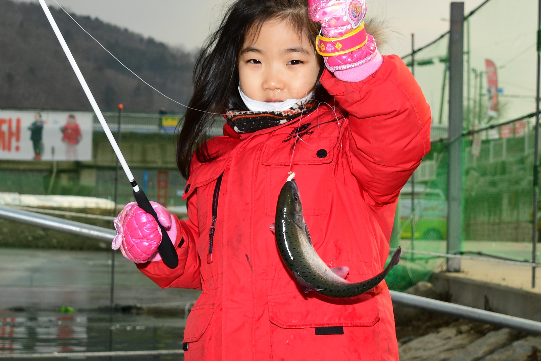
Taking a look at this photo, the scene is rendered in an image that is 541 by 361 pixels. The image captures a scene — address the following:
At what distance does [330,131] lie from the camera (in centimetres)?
149

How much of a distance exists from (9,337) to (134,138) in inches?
200

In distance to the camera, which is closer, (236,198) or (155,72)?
(236,198)

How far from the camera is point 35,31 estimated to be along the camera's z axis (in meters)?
11.7

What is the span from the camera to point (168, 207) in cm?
1045

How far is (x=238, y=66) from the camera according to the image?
5.63 ft

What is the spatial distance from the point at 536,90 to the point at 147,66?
3.25 metres

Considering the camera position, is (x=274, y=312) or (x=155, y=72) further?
(x=155, y=72)

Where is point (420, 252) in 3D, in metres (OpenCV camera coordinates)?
(1.16, 0.55, 4.65)

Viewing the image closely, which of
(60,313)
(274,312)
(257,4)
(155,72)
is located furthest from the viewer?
(60,313)

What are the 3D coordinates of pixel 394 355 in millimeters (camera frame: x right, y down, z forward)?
(281, 397, 1366)

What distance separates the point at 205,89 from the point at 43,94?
2322 cm

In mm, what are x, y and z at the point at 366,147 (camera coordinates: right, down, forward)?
(212, -72, 1340)

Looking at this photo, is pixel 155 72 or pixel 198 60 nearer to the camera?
pixel 198 60

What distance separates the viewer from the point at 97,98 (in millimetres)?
16461

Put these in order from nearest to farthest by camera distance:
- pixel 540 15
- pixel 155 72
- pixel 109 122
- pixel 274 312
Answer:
pixel 274 312 < pixel 155 72 < pixel 540 15 < pixel 109 122

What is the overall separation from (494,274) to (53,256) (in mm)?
7614

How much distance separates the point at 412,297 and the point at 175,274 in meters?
1.29

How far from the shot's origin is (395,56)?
1.33 meters

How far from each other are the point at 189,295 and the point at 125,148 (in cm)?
291

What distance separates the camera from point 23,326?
624 centimetres

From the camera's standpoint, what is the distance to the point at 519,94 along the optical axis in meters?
5.30

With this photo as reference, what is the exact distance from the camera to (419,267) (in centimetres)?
682
